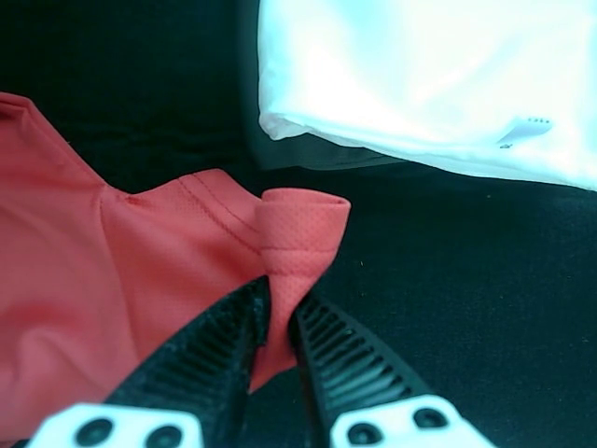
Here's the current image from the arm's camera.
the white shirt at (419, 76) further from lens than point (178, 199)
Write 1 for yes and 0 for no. 0
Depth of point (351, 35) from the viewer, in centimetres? Approx. 14.0 centimetres.
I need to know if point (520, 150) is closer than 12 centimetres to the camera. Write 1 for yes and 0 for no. 0
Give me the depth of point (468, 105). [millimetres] Approx. 146 millimetres.
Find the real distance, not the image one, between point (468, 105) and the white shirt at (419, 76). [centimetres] Approx. 2.0 centimetres.
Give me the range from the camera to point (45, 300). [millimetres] Approx. 162 millimetres.
